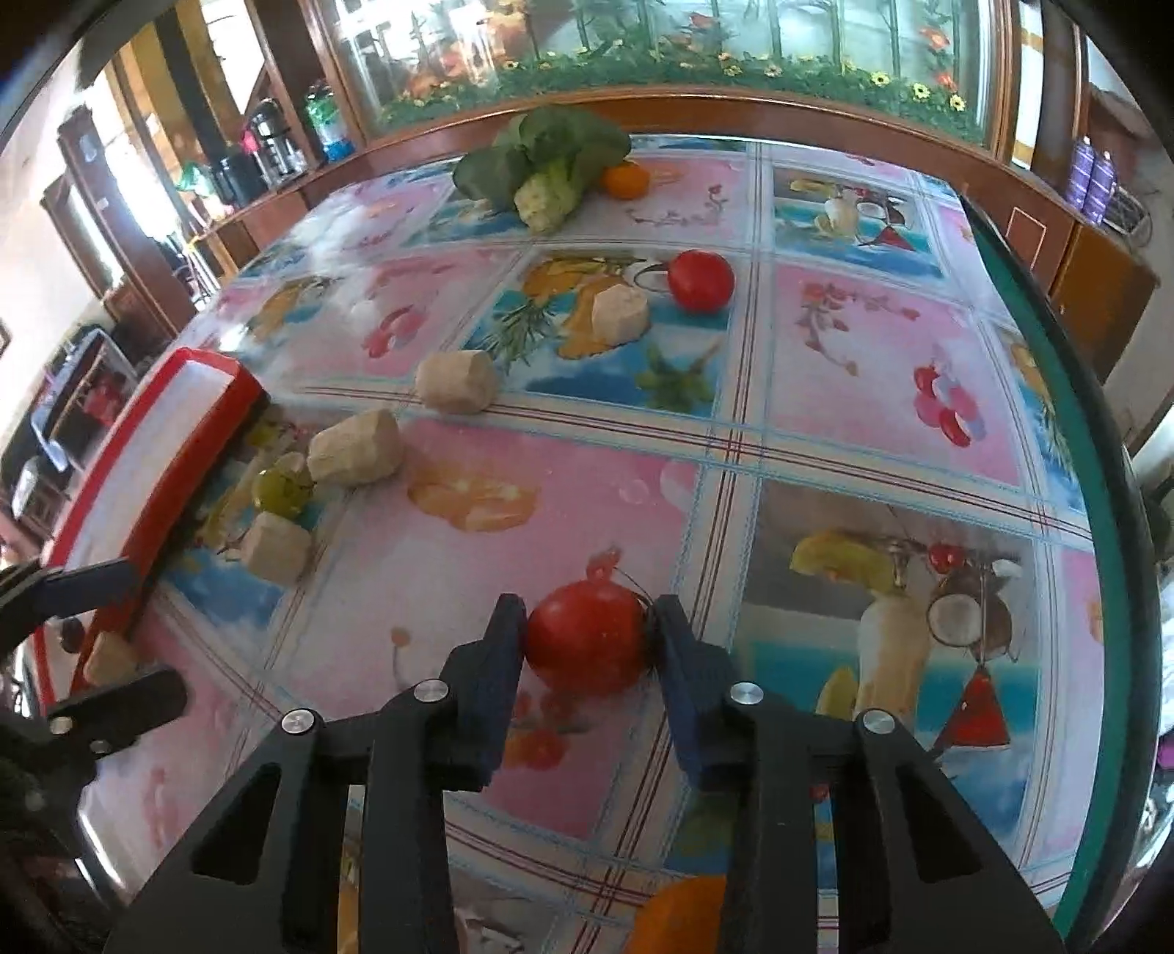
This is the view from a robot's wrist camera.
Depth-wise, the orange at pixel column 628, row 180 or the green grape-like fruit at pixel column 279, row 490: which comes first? The green grape-like fruit
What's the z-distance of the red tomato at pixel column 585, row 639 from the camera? 103 mm
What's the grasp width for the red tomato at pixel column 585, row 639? 33 mm
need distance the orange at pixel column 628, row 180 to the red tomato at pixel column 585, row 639 304 mm
